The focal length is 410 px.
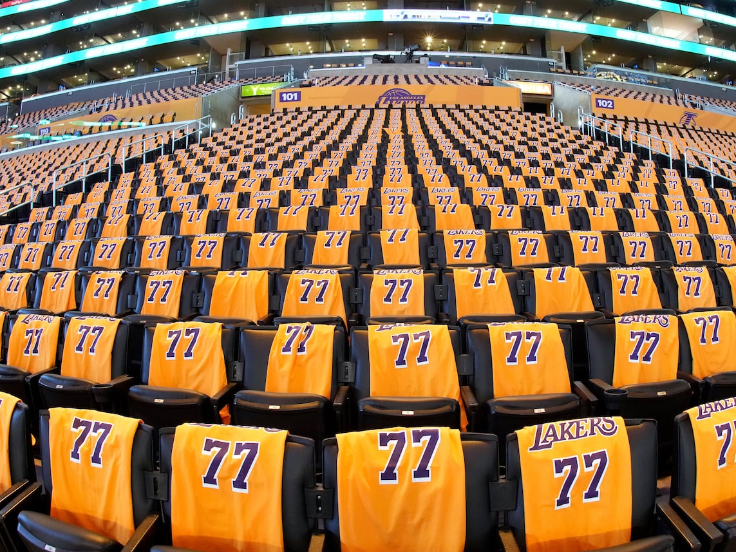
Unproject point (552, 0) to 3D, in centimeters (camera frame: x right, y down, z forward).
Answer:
(1075, -1595, 2283)

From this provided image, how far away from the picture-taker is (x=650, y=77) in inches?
838

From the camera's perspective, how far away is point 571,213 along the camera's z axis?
4.79 m

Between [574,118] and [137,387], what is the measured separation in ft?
51.4

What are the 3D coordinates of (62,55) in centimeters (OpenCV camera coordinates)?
(-1798, -1310, 2537)

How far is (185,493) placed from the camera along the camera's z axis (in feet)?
4.86

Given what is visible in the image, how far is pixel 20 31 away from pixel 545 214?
3391cm

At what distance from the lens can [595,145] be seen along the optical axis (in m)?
9.50

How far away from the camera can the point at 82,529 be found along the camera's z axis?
144 cm

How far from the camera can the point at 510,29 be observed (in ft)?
71.7

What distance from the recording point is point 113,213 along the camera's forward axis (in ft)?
19.7

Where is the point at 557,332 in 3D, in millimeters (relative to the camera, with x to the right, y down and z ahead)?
(1011, 297, 2148)

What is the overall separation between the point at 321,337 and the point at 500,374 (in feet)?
3.14

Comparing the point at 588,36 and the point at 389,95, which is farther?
the point at 588,36

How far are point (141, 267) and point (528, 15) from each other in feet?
84.8

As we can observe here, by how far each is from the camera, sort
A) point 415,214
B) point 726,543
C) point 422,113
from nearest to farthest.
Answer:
point 726,543 → point 415,214 → point 422,113

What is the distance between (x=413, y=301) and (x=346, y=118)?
35.9ft

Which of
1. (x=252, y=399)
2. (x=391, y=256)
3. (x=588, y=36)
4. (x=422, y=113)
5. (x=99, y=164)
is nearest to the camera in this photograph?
(x=252, y=399)

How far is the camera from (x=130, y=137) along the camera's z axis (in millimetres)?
13671

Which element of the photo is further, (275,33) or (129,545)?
(275,33)

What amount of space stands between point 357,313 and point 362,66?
770 inches

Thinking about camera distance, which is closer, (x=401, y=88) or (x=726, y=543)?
(x=726, y=543)

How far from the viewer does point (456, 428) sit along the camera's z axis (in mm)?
1730
